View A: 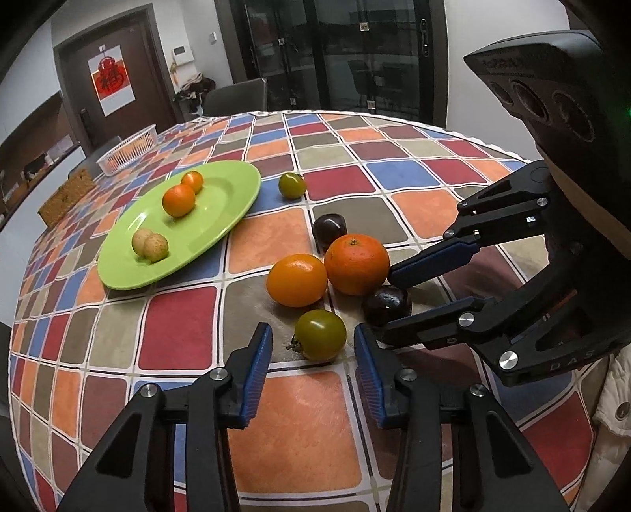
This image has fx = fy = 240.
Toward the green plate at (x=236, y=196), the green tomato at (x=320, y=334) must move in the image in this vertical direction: up.
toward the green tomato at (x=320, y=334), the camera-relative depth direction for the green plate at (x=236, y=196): closer
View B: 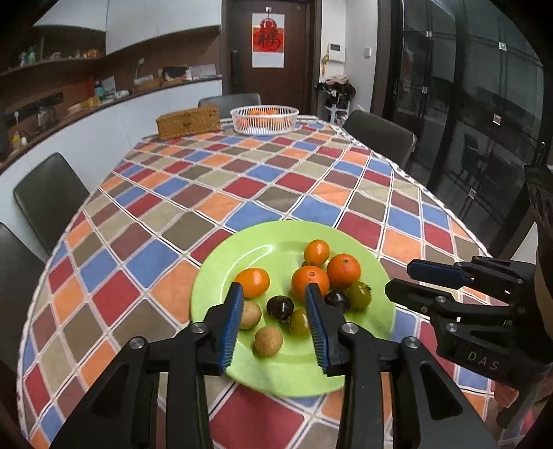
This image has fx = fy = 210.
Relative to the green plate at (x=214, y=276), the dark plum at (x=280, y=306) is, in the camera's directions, 0.072m to the right, 0.021m down and 0.035m back.
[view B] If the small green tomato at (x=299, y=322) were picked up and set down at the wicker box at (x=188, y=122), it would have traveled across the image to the left.
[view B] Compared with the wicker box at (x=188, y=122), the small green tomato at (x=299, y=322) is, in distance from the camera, closer.
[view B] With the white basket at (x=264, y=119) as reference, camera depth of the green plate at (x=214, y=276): closer.
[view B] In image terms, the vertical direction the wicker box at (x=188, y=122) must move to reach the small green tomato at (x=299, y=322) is down.
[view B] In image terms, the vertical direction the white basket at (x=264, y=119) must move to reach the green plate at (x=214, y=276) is down.
